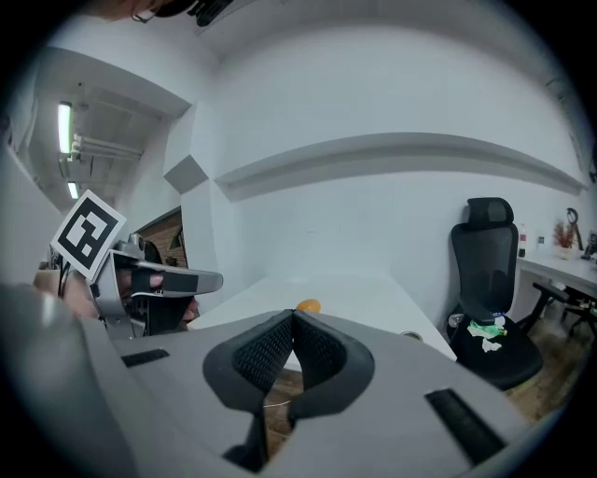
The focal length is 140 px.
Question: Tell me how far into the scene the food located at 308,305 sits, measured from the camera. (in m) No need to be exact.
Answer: About 0.41 m.

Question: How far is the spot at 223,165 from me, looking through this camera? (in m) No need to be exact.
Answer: I'd estimate 0.79 m.

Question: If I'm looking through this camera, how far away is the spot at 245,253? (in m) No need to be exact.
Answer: Roughly 0.98 m from the viewpoint.

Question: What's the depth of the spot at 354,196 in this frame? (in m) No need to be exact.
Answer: It's 0.72 m away.

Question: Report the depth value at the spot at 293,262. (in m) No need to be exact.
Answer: Depth: 0.86 m.

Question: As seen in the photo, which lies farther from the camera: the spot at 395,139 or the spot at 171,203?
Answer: Probably the spot at 171,203.

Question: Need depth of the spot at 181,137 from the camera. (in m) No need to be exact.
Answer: Around 0.69 m.

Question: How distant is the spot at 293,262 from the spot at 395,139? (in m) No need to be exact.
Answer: Roughly 0.90 m.

